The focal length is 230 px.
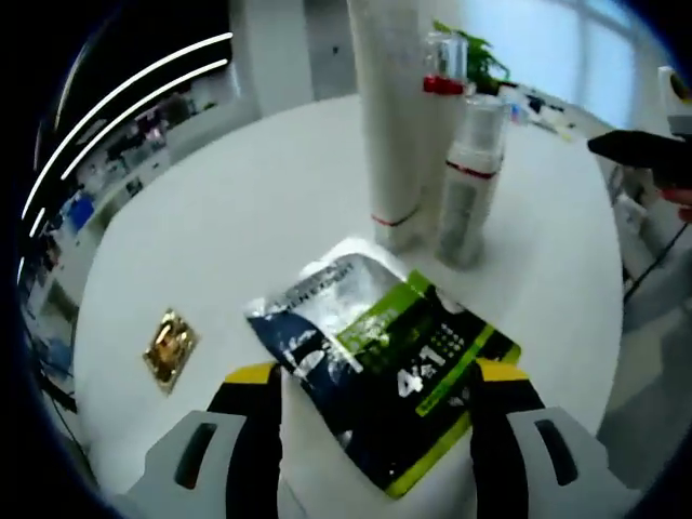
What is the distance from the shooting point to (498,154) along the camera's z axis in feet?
0.340

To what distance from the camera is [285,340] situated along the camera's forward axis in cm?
13.7

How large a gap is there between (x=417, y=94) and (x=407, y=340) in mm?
149

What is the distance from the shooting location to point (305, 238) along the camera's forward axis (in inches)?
8.13

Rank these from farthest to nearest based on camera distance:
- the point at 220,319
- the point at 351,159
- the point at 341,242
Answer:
the point at 351,159 → the point at 341,242 → the point at 220,319

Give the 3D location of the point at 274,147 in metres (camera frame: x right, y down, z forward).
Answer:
(-0.205, -0.257, 0.421)

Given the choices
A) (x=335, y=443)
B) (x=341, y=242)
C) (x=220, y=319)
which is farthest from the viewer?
(x=341, y=242)

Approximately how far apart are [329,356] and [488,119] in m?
0.159

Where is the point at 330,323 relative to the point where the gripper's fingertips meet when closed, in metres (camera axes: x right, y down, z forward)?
(-0.022, -0.013, 0.018)

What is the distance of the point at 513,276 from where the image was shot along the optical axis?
160mm

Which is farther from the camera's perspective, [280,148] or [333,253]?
[280,148]

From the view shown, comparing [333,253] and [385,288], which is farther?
[333,253]

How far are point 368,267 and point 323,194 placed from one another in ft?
0.425

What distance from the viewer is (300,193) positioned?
26.5 centimetres

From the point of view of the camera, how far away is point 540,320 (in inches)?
5.18

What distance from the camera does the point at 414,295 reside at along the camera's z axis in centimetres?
15.2

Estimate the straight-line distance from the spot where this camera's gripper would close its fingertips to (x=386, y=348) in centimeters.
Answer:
1.5

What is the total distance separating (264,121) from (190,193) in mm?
584

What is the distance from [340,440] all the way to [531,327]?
0.476ft

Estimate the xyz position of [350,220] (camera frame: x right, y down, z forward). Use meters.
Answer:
(-0.017, -0.044, 0.219)

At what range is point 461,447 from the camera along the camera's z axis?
0.088m

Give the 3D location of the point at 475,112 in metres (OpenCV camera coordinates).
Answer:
(0.054, -0.077, 0.088)

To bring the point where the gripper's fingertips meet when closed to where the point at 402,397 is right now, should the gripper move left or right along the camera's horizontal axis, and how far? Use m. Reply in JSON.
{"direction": "right", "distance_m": 0.022}

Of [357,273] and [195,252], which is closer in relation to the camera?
[357,273]

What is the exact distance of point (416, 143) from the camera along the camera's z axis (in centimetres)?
12.6

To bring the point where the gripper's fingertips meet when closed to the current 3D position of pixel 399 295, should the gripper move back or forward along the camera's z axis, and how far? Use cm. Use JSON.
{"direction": "forward", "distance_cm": 2.9}

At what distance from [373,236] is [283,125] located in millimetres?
610
